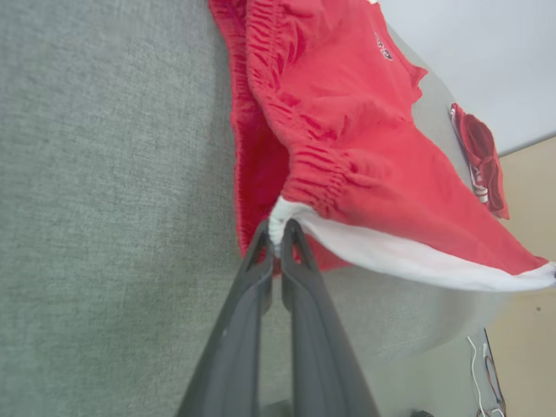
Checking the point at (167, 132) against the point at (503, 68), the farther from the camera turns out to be the point at (503, 68).
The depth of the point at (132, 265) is 4.8 in.
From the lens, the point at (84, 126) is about 4.7 in away.
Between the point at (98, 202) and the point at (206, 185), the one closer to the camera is the point at (98, 202).
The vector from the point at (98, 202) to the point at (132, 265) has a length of 1.2 in.
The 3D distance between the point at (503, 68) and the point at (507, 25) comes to 6.1 in.
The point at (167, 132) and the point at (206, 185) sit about 1.3 in from each other.
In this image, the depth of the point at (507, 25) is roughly 26.2 in.
